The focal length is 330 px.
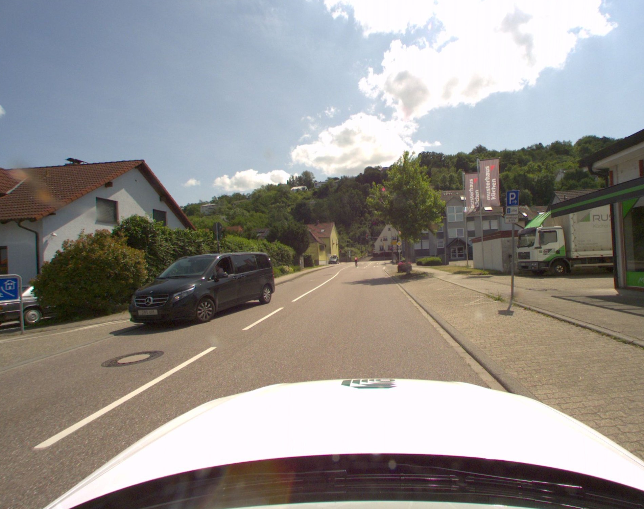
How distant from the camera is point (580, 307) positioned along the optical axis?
646cm

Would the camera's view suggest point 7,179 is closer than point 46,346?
No

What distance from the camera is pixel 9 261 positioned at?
55.4 ft

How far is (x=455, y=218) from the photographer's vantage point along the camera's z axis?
5173cm

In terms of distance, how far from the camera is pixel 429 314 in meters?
8.20

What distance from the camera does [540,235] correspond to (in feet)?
49.5

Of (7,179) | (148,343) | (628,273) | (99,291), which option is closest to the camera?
(148,343)

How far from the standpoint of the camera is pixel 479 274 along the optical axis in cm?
1855

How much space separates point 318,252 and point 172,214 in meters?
40.8

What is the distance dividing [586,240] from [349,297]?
492 inches

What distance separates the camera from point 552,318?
6035 mm

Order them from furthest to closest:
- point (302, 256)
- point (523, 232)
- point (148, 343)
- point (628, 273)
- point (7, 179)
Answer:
point (302, 256)
point (7, 179)
point (523, 232)
point (628, 273)
point (148, 343)

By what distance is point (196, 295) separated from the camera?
8.66 meters

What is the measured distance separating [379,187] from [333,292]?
9.61m

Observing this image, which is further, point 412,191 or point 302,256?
point 302,256

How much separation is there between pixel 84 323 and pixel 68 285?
4.62ft

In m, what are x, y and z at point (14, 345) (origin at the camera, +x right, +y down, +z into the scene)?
(-6.80, 2.02, 8.36)

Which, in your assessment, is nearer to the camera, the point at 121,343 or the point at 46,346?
the point at 121,343

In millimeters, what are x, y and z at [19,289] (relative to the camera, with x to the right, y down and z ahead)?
(-8252, 955, 10309)

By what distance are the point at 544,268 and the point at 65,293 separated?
19.5 meters

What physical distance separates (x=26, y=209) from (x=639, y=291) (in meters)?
24.2

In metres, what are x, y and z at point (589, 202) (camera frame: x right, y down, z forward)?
(7.19, -1.37, 7.92)

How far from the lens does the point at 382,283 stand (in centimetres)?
1751
